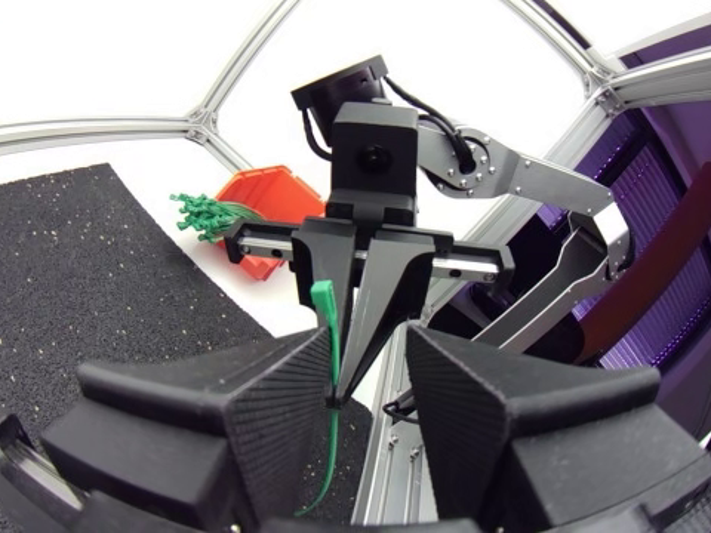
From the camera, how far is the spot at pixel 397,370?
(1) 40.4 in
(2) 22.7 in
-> 2
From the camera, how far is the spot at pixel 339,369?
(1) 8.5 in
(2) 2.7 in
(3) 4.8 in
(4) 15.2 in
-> 3
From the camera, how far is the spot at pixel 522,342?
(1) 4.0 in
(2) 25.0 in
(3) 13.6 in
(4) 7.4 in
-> 3
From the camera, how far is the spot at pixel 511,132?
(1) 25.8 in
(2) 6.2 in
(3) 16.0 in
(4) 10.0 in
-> 1
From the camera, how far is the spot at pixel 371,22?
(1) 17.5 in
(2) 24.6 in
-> 2
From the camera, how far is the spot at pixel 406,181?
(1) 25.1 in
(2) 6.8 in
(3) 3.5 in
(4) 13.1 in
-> 2
